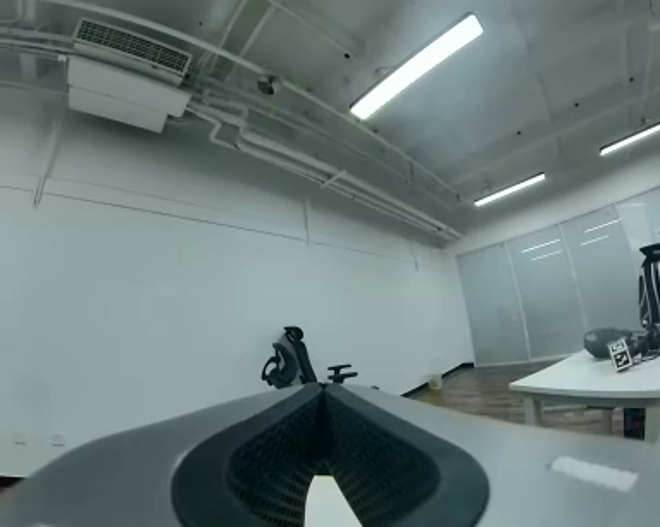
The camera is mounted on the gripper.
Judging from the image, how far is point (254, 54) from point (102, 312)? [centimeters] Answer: It comes to 626.3 cm.
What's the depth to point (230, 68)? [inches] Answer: Point (230, 68) sits about 194.2 in away.
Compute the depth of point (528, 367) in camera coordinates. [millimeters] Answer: It's roughly 8978 mm from the lens.
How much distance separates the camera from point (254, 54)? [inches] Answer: That's 196.9 in.
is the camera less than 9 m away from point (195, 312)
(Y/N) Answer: Y.
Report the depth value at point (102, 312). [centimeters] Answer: 362.6 cm, roughly.
